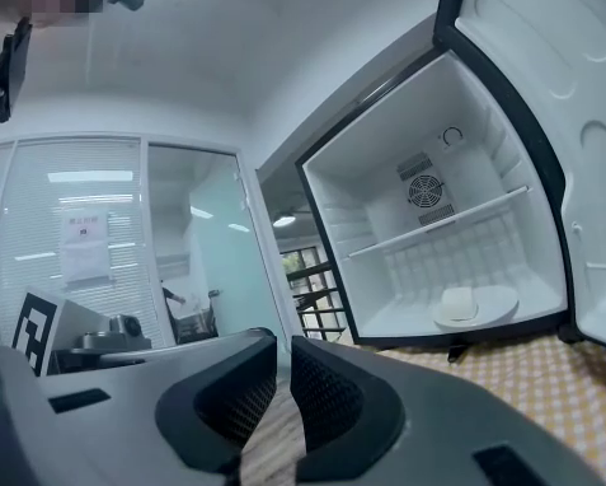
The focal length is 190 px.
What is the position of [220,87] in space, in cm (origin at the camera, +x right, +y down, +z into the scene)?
(-101.0, -201.2, 193.7)

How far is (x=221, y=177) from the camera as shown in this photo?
178.1cm

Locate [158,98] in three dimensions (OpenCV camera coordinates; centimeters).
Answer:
(-137.8, -143.5, 131.6)

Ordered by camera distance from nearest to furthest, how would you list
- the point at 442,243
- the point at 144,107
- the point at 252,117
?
the point at 442,243 < the point at 144,107 < the point at 252,117

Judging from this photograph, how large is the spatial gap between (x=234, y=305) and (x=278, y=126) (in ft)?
5.86

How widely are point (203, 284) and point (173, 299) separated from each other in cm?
32.7

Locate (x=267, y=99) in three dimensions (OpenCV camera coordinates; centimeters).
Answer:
(-35.9, -157.2, 180.7)

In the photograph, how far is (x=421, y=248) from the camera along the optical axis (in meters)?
0.47

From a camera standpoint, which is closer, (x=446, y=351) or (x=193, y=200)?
(x=446, y=351)

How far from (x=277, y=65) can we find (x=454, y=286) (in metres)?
2.46

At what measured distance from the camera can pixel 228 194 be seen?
1.79 metres

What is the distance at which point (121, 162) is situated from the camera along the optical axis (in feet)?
3.35

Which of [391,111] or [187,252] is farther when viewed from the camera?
[187,252]

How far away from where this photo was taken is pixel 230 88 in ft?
6.77

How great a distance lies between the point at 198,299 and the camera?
1484mm

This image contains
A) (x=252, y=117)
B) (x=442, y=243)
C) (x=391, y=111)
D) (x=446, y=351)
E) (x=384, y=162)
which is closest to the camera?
(x=446, y=351)

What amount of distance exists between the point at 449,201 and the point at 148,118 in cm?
214.2

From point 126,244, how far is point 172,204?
59.9 cm

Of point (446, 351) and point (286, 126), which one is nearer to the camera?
point (446, 351)

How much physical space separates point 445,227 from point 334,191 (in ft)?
0.95

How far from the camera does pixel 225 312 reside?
166.3 centimetres

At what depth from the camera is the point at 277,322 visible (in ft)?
5.27

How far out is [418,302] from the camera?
0.44 metres
